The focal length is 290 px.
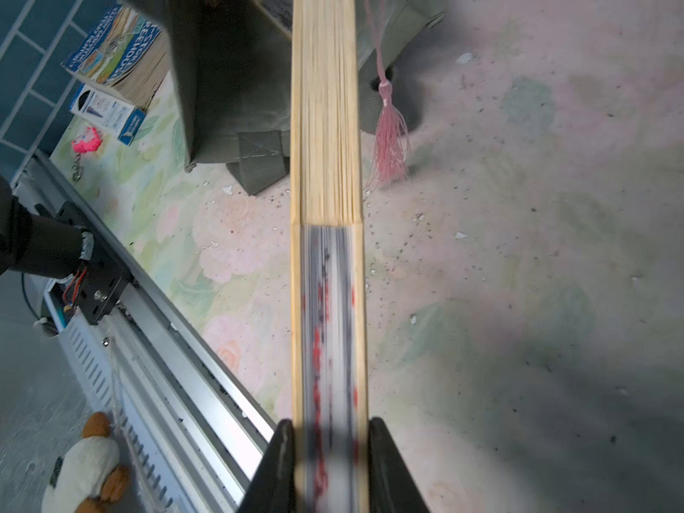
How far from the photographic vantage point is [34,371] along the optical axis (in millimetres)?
340

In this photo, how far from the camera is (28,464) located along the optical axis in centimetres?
30.3

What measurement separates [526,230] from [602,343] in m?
0.069

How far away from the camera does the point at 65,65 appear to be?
44.0cm

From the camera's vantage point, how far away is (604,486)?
0.149 m

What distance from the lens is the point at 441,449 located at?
6.90 inches

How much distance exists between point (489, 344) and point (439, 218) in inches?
3.28

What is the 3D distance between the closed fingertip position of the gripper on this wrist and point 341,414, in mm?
28

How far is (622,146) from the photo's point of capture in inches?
7.21

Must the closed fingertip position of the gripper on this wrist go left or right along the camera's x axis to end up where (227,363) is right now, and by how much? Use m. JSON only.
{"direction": "left", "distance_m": 0.096}

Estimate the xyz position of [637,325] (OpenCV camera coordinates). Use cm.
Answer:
(15.4, 3.4, 16.0)

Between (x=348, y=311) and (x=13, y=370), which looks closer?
(x=348, y=311)

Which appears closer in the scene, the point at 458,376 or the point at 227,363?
the point at 458,376

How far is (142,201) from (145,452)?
0.853 feet

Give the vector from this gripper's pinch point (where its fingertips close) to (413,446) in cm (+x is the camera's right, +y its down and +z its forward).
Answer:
(5.0, 5.8, 8.7)

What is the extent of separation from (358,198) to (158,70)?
1.473 ft

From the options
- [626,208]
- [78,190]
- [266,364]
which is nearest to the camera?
[626,208]

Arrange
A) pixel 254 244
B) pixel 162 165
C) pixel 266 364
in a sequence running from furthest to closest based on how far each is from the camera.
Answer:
pixel 162 165, pixel 254 244, pixel 266 364

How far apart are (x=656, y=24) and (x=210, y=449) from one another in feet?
1.369

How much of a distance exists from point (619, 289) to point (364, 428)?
0.174m

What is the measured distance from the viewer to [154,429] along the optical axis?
0.837 ft

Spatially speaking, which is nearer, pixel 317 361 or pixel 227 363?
pixel 317 361

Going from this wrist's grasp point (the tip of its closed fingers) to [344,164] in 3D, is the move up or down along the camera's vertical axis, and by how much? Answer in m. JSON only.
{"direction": "up", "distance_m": 0.078}

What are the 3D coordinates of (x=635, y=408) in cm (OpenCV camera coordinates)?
(14.6, 7.1, 15.2)

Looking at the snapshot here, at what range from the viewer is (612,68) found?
0.643ft

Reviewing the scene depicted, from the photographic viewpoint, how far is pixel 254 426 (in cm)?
22.3

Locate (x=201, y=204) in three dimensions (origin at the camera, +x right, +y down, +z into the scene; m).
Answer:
(-0.154, -0.053, 0.304)
